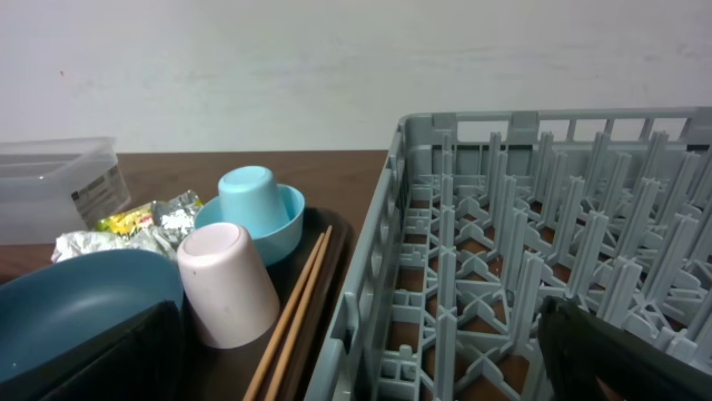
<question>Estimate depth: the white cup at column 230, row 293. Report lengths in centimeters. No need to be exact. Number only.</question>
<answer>27</answer>
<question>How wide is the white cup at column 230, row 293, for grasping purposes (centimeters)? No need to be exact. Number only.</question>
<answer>6</answer>
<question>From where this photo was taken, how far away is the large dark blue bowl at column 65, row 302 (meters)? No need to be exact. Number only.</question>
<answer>0.33</answer>
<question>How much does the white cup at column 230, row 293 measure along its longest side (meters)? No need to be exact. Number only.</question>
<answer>0.10</answer>
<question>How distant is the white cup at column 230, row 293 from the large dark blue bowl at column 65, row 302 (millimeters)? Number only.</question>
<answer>190</answer>
